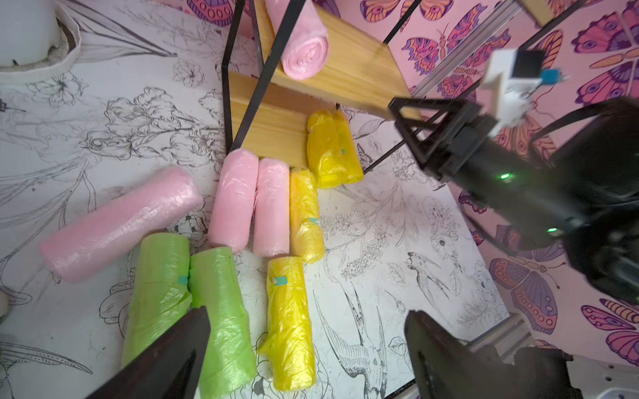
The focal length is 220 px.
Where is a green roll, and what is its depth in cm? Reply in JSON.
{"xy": [160, 300], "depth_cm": 21.4}
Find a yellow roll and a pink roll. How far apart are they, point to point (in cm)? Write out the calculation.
Yellow roll: pixel (307, 236), depth ~ 33.2 cm
Pink roll: pixel (83, 247), depth ~ 20.8 cm
Difference across the image ~ 20.7 cm
Depth difference = 33.2 - 20.8 = 12.4 cm
Distance = sqrt(difference across the image**2 + depth difference**2) = sqrt(20.7**2 + 12.4**2) = 24.1 cm
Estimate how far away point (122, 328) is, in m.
0.23
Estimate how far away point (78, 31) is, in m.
0.32
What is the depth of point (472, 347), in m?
0.47
